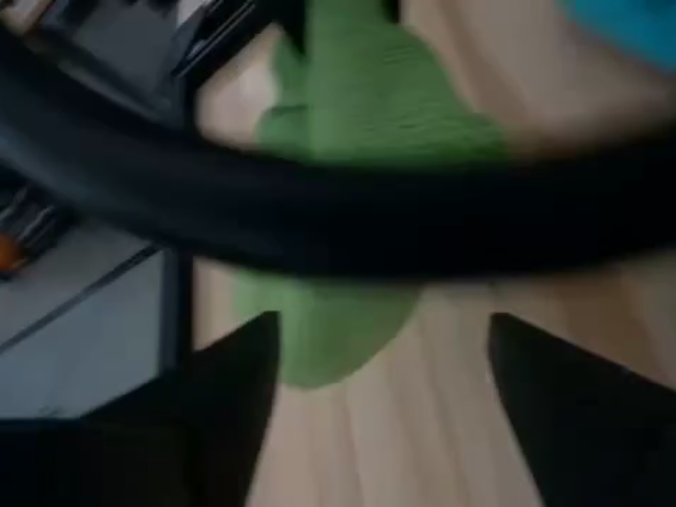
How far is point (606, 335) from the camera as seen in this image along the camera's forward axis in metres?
0.18

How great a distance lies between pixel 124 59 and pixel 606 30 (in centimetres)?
288.2

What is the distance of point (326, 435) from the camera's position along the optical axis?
0.807ft

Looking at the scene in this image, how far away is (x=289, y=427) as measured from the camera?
264 millimetres

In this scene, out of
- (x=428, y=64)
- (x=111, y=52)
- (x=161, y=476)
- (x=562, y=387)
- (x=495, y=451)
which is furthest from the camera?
(x=111, y=52)

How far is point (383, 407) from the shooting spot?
229 millimetres

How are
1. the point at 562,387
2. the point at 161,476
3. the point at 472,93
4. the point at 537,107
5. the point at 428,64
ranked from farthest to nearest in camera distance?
the point at 472,93 > the point at 537,107 > the point at 428,64 > the point at 562,387 > the point at 161,476

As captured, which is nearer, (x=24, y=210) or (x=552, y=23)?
(x=552, y=23)

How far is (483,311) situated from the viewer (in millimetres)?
212

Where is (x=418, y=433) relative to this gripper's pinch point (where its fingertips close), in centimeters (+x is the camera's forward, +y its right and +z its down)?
(10.5, 2.4, 6.5)

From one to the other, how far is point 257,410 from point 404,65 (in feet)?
0.27

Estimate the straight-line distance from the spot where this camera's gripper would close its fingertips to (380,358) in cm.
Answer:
13.5

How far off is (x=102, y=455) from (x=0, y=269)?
4.05 m

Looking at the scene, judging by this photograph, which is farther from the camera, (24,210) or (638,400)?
(24,210)

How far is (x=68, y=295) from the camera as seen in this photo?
8.984 ft

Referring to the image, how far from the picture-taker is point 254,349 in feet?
0.28

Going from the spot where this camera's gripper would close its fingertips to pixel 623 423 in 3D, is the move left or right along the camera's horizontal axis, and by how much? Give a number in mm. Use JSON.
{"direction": "right", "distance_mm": 27}

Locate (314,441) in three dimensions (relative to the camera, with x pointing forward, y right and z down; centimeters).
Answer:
(25.0, -1.3, 10.3)

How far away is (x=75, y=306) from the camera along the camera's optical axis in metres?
2.63

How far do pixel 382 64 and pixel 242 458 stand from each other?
8.7 cm

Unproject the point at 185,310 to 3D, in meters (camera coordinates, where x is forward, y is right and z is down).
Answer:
(0.357, -0.118, 0.044)

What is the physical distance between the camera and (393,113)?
0.10m

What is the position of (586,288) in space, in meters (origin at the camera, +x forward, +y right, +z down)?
(0.187, 0.104, 0.015)

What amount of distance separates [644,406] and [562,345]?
0.02 m

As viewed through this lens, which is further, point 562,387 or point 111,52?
point 111,52

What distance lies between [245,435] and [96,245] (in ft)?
9.76

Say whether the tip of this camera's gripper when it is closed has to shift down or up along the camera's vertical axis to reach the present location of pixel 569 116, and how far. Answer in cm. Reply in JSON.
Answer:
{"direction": "up", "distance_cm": 8.6}
